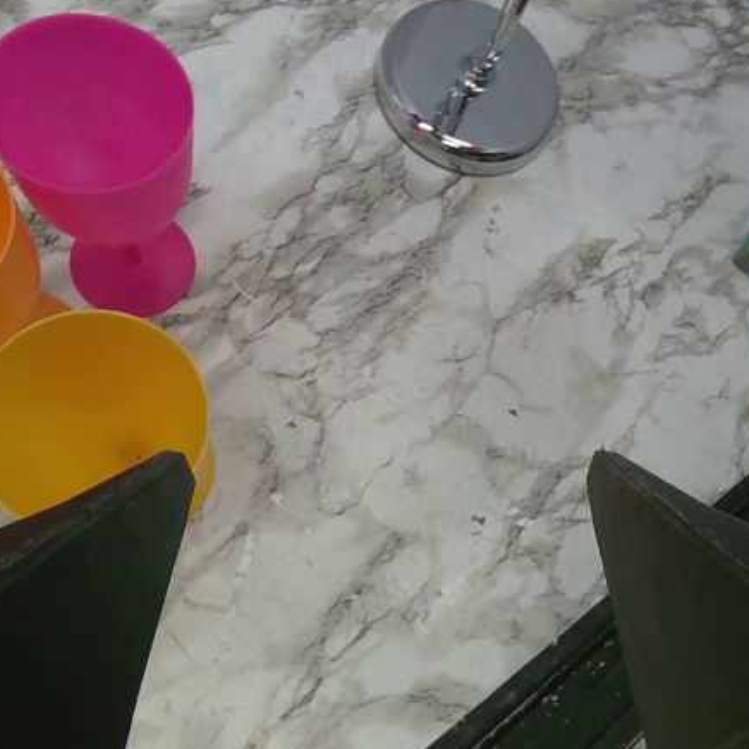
Does the pink goblet located at [79, 97] span less than 0.03 meters in width? (yes/no)
Answer:
no
left or right: which way must the pink goblet located at [79, 97] shift to be centred horizontally in the frame?
Answer:
right
